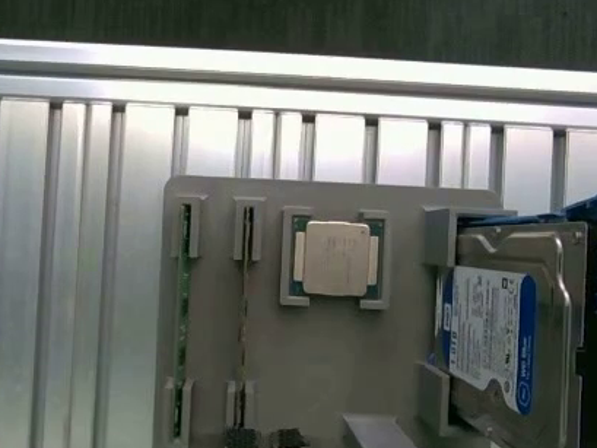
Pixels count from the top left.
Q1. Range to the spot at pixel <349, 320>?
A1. 14.0 inches

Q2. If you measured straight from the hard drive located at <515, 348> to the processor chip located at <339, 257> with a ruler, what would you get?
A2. 4.5 inches

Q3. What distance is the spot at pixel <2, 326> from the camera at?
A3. 13.2 inches

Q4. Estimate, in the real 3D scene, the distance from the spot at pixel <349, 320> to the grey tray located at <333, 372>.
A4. 1.3 inches

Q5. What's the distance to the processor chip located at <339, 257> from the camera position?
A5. 13.5 inches

